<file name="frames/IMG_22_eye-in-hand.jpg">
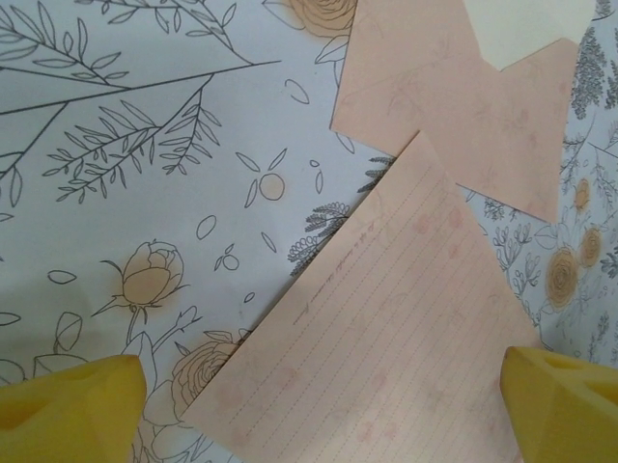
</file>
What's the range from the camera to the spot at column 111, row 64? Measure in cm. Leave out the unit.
9.9

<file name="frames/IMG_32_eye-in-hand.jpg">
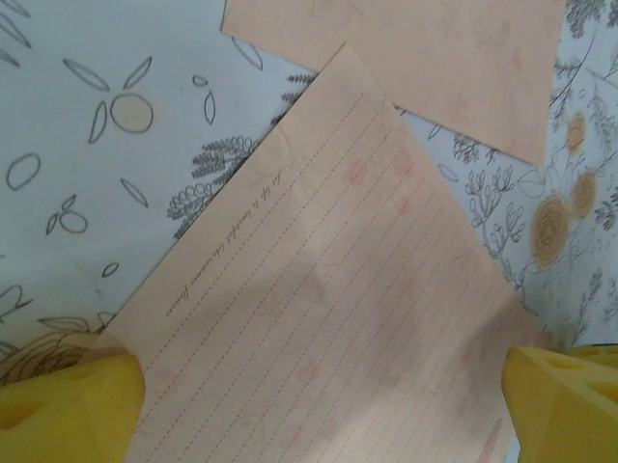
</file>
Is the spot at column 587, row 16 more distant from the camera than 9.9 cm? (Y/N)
Y

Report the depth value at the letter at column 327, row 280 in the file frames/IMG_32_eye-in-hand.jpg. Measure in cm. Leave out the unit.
12.5

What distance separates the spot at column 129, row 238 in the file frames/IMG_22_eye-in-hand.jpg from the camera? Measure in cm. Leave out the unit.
10.4

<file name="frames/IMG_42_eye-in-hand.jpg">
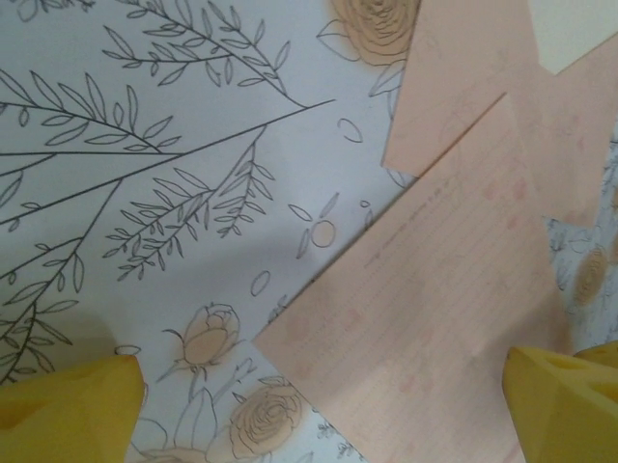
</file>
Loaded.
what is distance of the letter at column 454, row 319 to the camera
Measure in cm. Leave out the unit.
16.8

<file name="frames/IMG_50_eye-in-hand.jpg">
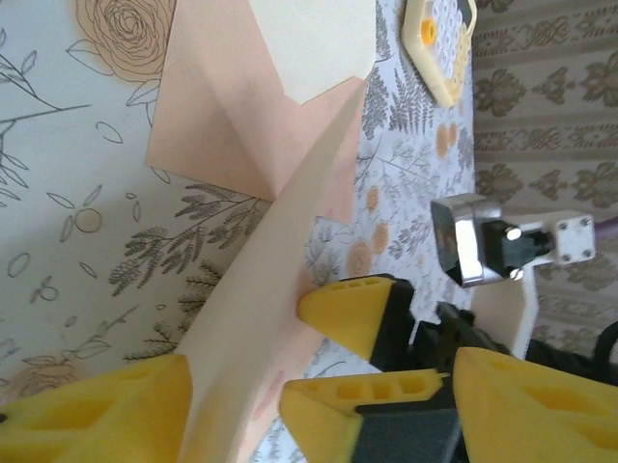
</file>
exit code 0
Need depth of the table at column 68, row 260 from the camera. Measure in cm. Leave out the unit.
13.4

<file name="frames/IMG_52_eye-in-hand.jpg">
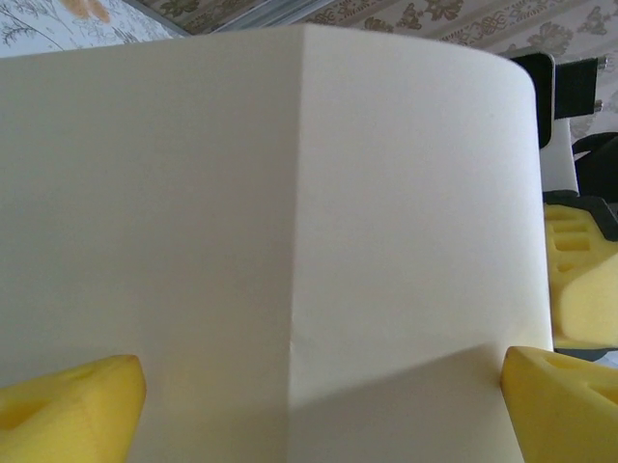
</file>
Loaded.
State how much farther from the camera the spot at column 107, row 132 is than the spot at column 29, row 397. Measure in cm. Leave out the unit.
2.9

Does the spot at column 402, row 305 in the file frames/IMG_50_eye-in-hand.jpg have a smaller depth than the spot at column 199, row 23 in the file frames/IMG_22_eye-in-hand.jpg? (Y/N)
N

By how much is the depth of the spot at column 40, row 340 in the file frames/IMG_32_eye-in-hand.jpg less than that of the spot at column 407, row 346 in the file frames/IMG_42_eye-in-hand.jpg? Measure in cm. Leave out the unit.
7.2

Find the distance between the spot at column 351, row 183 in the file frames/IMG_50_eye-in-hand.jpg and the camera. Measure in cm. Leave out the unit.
28.2

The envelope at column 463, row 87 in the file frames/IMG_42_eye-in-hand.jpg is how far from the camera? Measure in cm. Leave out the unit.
14.2

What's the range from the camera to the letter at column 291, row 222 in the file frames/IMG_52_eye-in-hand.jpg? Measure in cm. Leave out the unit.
9.5

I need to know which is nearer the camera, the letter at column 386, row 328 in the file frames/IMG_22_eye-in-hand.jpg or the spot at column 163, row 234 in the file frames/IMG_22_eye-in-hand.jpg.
spot at column 163, row 234 in the file frames/IMG_22_eye-in-hand.jpg

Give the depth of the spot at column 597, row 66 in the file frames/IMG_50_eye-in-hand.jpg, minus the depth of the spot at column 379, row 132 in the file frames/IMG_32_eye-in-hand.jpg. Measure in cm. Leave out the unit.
35.0

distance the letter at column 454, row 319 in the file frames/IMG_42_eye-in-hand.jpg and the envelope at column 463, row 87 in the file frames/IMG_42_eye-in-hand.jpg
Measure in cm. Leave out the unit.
9.8

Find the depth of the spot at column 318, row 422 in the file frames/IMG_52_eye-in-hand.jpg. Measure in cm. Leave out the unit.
8.9

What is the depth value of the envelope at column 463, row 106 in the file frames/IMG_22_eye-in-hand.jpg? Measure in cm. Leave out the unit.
17.4

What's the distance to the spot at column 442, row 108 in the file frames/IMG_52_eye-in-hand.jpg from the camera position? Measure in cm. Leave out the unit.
10.2

